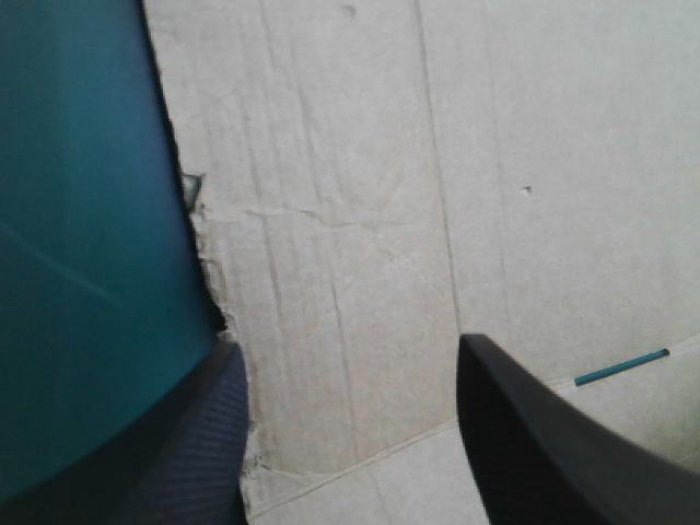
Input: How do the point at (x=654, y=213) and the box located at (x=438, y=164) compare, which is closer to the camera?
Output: the box located at (x=438, y=164)
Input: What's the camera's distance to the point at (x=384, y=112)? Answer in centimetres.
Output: 20.9 cm
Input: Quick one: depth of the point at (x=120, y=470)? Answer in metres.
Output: 0.072 m
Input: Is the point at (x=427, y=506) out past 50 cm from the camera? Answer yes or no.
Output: no
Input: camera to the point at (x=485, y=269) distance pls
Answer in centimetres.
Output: 22.9 cm
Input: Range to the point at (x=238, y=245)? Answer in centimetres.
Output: 19.3 cm
